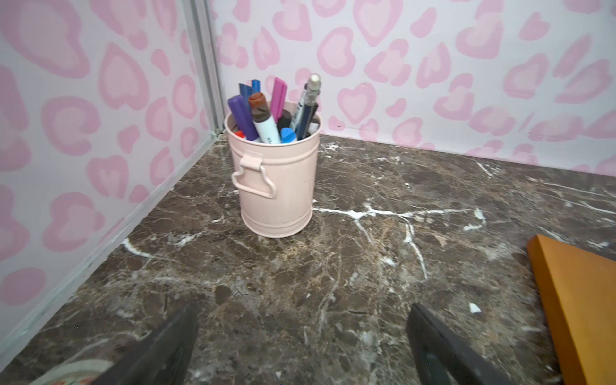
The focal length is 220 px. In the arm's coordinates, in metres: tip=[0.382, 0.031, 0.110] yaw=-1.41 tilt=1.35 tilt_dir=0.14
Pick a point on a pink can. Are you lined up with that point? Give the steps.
Pink can: at (272, 178)
Going straight down, the gripper lands at: (292, 377)
Error right in the picture ≈ -0.024 m
Error up in the picture ≈ 0.117 m
Picture right, in the arm's axes = (cos(yaw), sin(yaw)) = (cos(-1.41), sin(-1.41)) = (0.160, -0.987)
Picture up, in the arm's axes = (-sin(yaw), cos(yaw)) = (0.987, 0.160)
Move = error right * picture right + error up * picture up = -0.024 * (0.160, -0.987) + 0.117 * (0.987, 0.160) = (0.112, 0.042) m
Goal = tip + move = (0.382, 0.031) + (0.112, 0.042) = (0.494, 0.073) m
Length of the move = sqrt(0.112^2 + 0.042^2) = 0.120 m
Lined up (within 0.02 m)? 0.120 >= 0.02, so no
